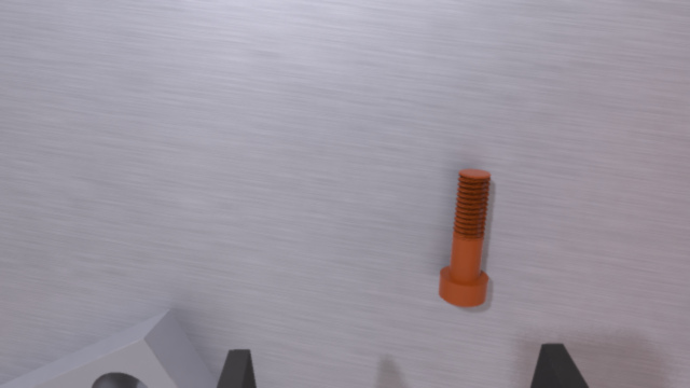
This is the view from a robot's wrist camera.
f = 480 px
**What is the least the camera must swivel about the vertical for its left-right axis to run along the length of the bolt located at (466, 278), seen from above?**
89 deg.

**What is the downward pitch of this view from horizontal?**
72 deg.

